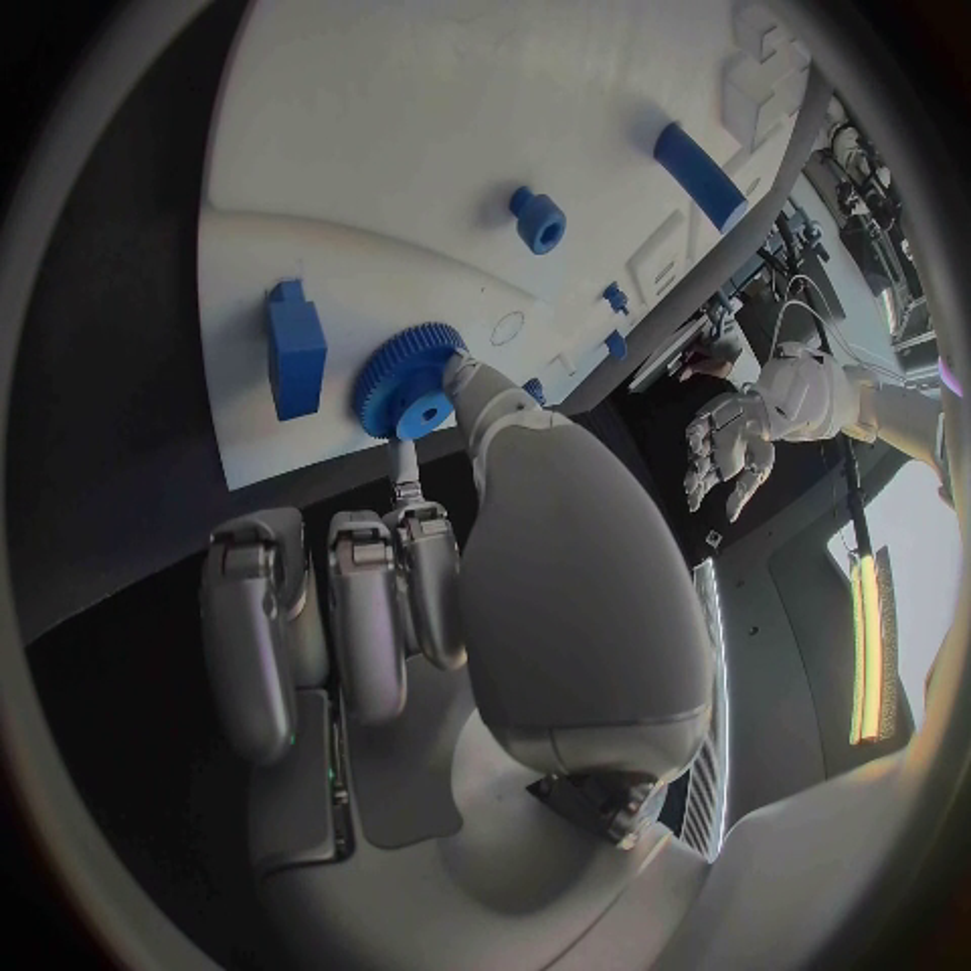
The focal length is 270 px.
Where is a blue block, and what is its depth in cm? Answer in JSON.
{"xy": [296, 350], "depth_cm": 5.1}
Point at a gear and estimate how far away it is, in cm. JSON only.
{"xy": [405, 377], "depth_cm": 11.1}
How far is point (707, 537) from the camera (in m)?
2.030
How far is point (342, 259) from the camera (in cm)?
6.3
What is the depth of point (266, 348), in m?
0.068
